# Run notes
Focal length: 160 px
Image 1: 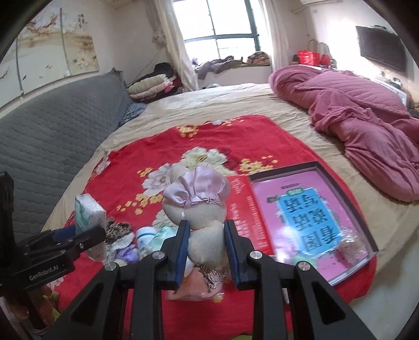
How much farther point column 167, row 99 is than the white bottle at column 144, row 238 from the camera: 119.8 centimeters.
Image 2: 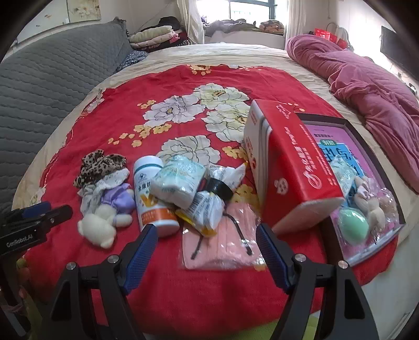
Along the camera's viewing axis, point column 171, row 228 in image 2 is 17.9 centimeters out.
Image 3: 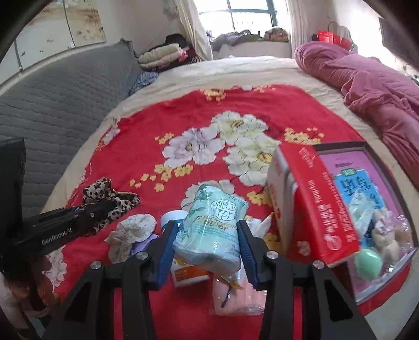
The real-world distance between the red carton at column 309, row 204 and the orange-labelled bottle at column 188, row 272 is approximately 16.0 centimeters.
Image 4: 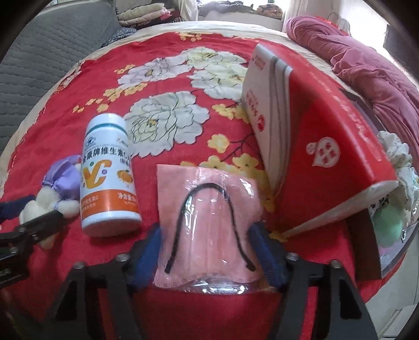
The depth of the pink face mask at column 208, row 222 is 10.8 centimeters.
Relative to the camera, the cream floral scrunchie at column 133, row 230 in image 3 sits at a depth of 22.7 centimeters.
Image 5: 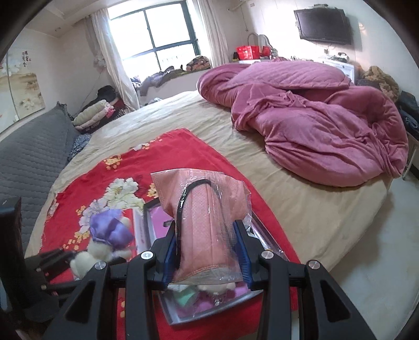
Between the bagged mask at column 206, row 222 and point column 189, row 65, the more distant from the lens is point column 189, row 65.
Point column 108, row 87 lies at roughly 195.1 centimeters from the camera.
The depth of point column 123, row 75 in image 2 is 69.7 centimeters.
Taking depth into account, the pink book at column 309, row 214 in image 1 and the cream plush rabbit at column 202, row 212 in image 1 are 28.7 centimeters apart.
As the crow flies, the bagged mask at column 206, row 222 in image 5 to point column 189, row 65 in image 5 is 308.6 centimeters.
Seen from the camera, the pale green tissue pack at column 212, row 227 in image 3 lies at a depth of 11.4 centimeters.
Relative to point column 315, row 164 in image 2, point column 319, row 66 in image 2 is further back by 40.7 centimeters.
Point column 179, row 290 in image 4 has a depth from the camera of 8.6 centimeters.
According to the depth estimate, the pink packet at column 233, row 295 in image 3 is 16.4 centimeters from the camera.
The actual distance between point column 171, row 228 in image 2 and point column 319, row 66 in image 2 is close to 102.2 centimeters.
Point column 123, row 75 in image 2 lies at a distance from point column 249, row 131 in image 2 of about 92.1 centimeters.
